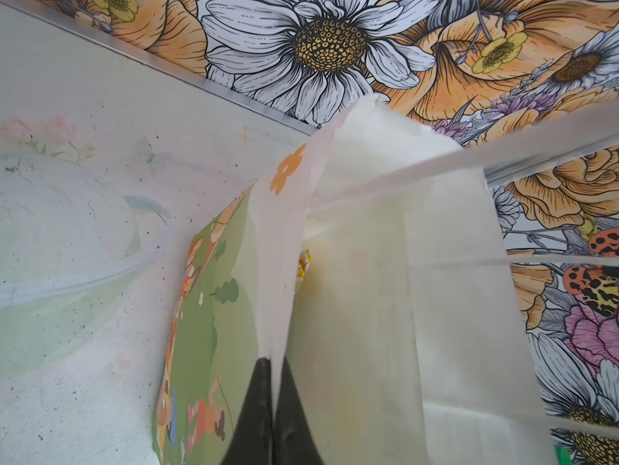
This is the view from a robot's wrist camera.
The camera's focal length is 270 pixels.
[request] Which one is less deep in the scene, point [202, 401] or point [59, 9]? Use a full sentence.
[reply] From the camera's viewpoint, the closer of point [202, 401] and point [59, 9] is point [202, 401].
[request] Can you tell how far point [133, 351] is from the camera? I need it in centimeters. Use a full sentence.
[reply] Along the camera's viewing axis, point [133, 351] is 25 centimeters out.
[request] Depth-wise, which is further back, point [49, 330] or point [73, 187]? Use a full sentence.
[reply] Of the two, point [49, 330] and point [73, 187], the farther is point [73, 187].
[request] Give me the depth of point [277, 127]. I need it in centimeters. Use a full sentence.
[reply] Point [277, 127] has a depth from the camera of 46 centimeters.
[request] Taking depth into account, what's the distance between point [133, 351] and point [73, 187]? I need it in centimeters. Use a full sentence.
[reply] distance from point [133, 351] to point [73, 187] is roughly 17 centimeters
